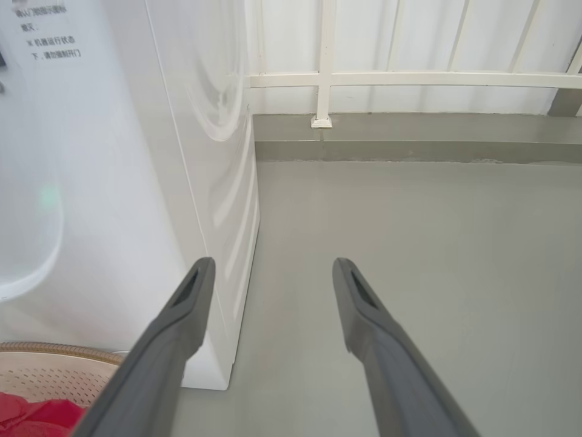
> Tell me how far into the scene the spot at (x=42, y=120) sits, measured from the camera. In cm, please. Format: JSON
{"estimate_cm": 17.7}
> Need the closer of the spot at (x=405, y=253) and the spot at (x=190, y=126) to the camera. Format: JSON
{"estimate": "spot at (x=190, y=126)"}
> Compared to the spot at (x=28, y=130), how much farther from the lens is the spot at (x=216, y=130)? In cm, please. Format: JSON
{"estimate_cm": 15.5}
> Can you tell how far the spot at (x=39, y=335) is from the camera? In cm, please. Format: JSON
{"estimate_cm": 34.7}
